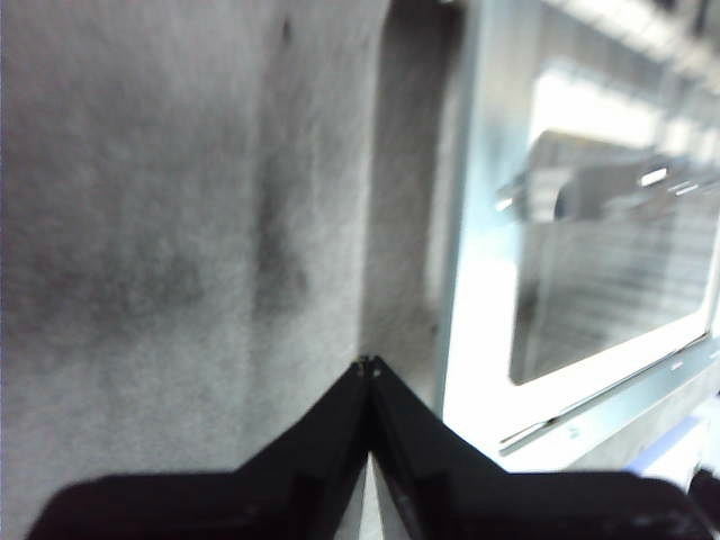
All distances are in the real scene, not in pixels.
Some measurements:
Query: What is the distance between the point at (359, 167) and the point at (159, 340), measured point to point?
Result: 7.9 centimeters.
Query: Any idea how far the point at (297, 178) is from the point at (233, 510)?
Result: 11.2 centimeters.
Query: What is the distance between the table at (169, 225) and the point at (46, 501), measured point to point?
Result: 7.3 centimeters.
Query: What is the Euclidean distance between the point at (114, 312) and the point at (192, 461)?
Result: 5.0 centimeters.
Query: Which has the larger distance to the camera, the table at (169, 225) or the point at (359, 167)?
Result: The point at (359, 167).
